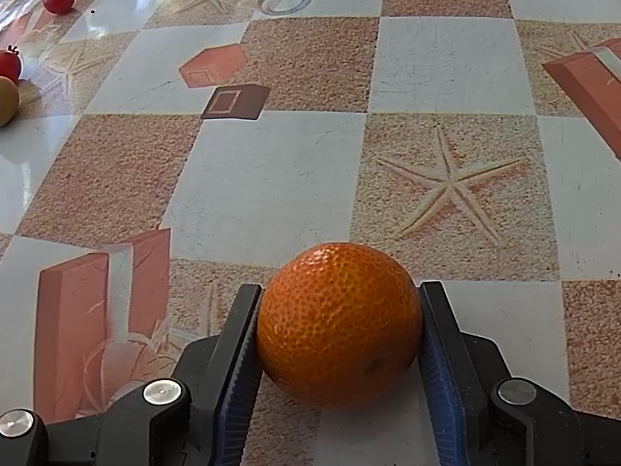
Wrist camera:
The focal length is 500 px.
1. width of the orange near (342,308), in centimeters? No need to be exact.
I'd put it at 3 cm.
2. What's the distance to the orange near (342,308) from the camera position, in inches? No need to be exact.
It's 4 in away.
